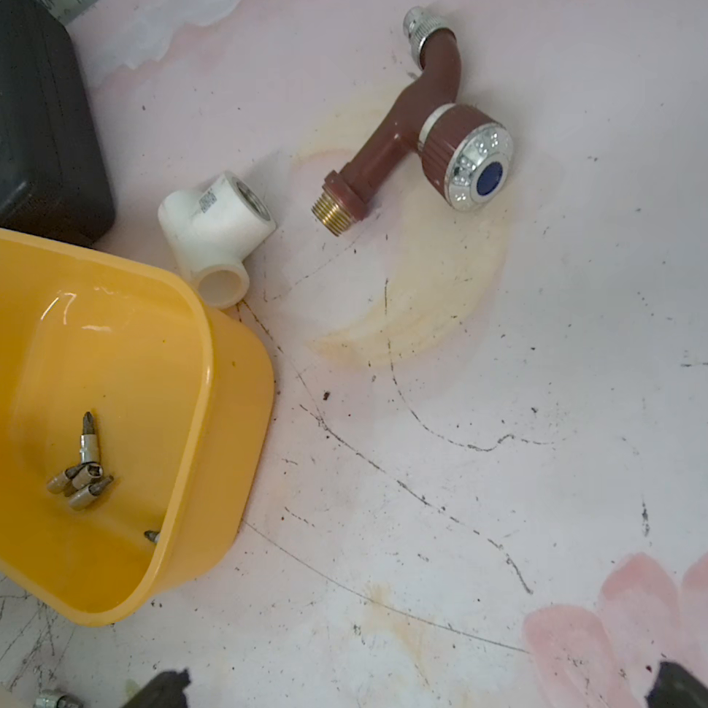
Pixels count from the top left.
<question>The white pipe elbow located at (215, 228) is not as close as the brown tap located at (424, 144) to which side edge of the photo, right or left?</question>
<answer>right</answer>
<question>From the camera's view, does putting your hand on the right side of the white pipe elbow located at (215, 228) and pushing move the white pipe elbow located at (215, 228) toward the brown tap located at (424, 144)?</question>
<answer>no</answer>
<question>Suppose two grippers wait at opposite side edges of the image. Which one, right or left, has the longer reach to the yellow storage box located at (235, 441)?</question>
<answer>right</answer>
